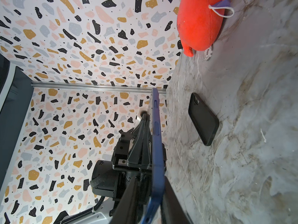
which of the case at 156,126 and point 25,197 does the camera see from farther away
Tell me briefly.
Depth comparison of the case at 156,126 and point 25,197: the farther is point 25,197.
which of point 227,211 and point 90,124 does the camera see from farther away
Tell me briefly.
Depth comparison of point 227,211 and point 90,124: the farther is point 90,124.
which of point 155,156 and point 296,13 does the camera see from farther away
Tell me briefly.
Depth comparison of point 155,156 and point 296,13: the farther is point 296,13.
which of point 287,121 and point 230,79 does the camera see from farther away
Tell me briefly.
Depth comparison of point 287,121 and point 230,79: the farther is point 230,79.
Could you tell me how far apart point 155,156 and the case at 156,126 really are? Tell me briefly.
The actual distance between point 155,156 and the case at 156,126 is close to 2.7 cm.
